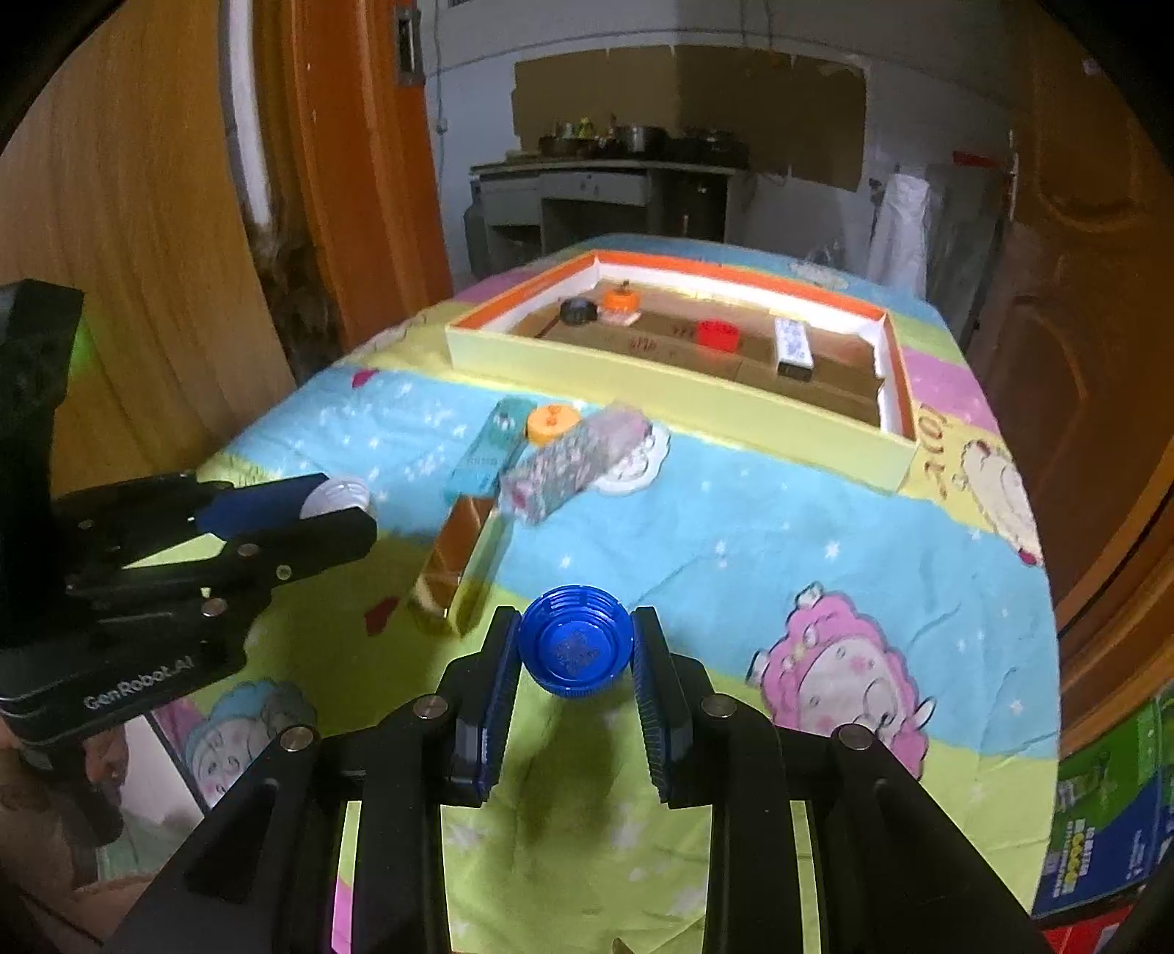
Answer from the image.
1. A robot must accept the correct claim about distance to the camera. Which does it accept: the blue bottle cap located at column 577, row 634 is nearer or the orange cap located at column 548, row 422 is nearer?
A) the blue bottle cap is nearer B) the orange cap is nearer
A
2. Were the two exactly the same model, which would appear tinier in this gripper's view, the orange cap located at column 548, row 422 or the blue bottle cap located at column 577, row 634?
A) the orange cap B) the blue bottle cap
A
